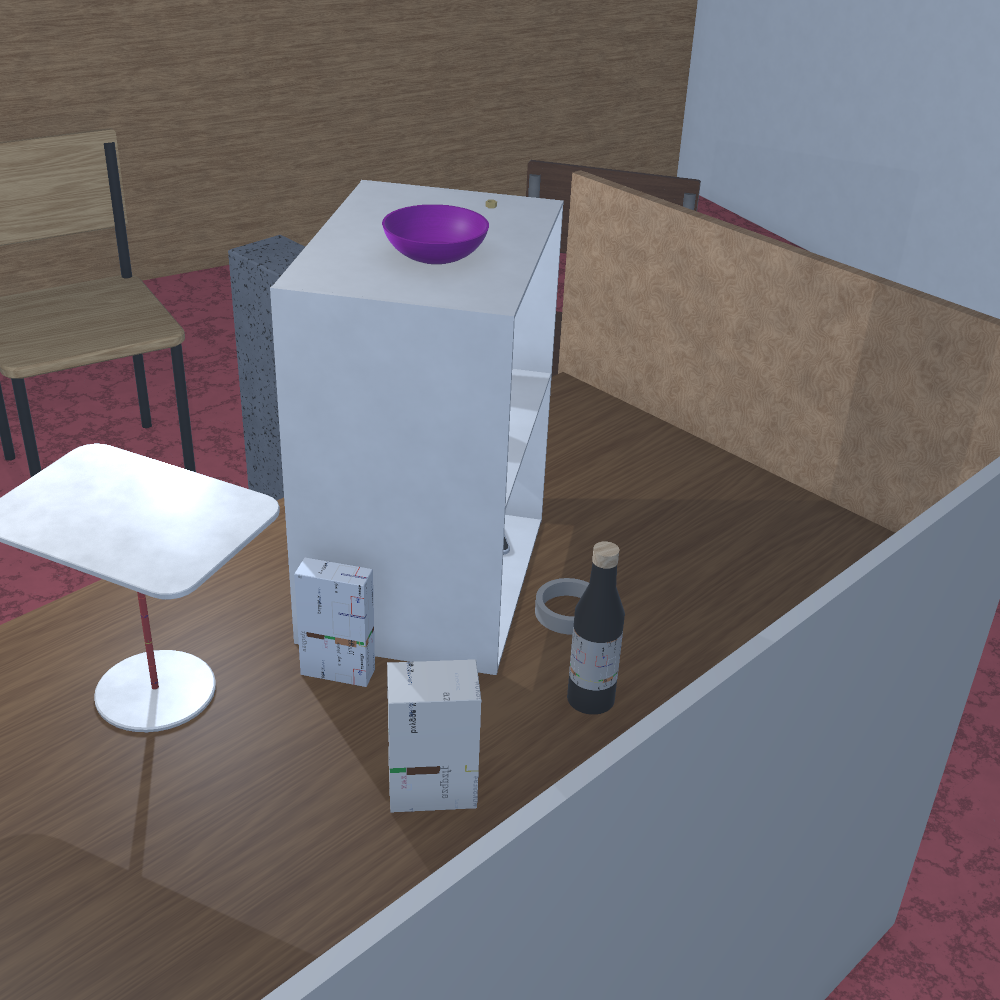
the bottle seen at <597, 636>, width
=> 0.06m
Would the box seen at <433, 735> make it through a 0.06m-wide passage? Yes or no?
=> no
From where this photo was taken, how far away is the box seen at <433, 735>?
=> 1.36m or so.
